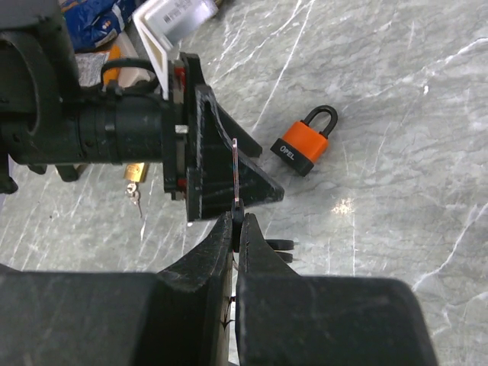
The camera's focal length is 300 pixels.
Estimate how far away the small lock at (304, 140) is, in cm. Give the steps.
Actual size: about 7.3 cm
Opposite edges: (286, 163), (332, 108)
Size in the image = sqrt((332 - 286)^2 + (163 - 108)^2) = 72 px
Distance = focal length * actual size / size in the image = 300 * 7.3 / 72 = 30.4 cm
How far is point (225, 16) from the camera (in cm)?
43.1
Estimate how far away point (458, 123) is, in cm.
24.8
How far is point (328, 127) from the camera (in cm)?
29.6
